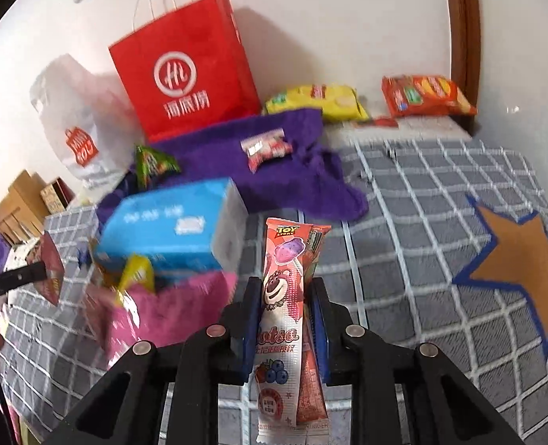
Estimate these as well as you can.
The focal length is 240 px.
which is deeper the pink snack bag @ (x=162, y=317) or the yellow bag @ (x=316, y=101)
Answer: yellow bag
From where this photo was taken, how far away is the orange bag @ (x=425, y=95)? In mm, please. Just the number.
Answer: 353
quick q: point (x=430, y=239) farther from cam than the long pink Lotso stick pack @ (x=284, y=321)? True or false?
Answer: true
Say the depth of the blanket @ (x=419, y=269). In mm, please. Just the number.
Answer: 172
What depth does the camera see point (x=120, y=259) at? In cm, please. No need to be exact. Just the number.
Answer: 20
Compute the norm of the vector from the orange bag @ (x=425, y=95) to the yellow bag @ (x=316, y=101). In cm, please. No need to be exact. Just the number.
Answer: 22
